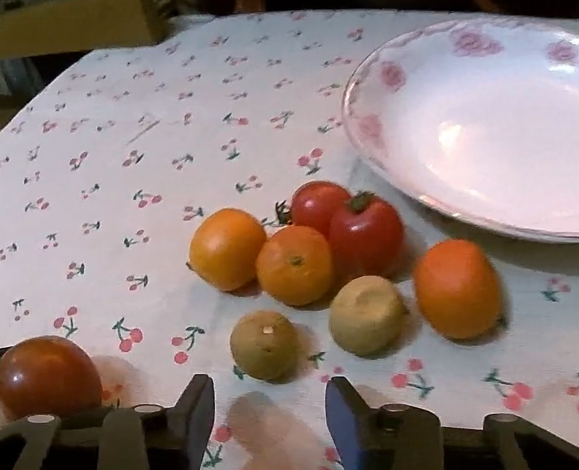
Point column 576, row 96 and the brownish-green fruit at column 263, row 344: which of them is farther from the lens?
point column 576, row 96
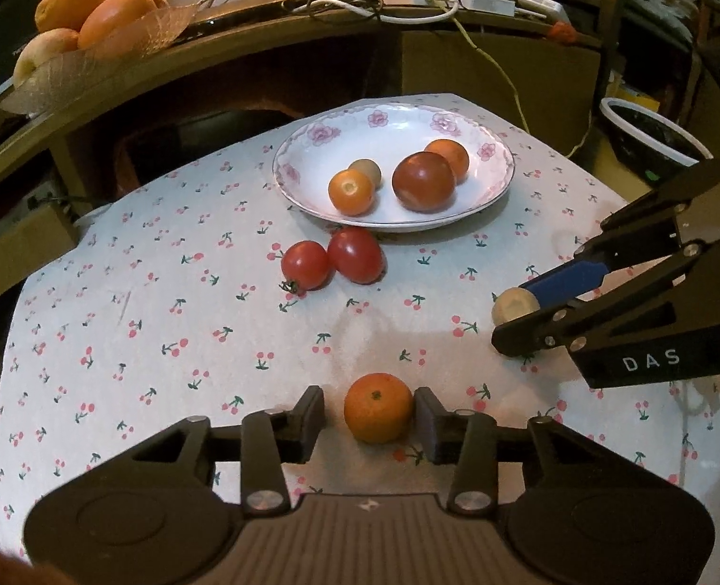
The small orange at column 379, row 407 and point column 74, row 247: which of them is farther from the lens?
point column 74, row 247
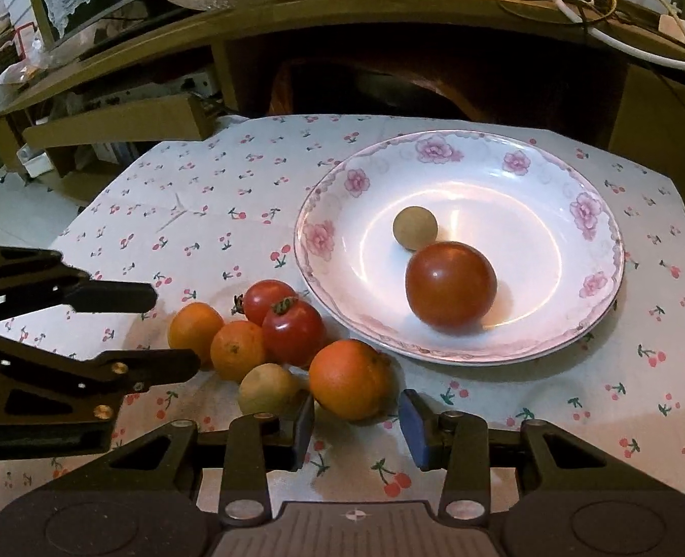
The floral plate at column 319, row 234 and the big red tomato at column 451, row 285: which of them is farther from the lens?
the floral plate
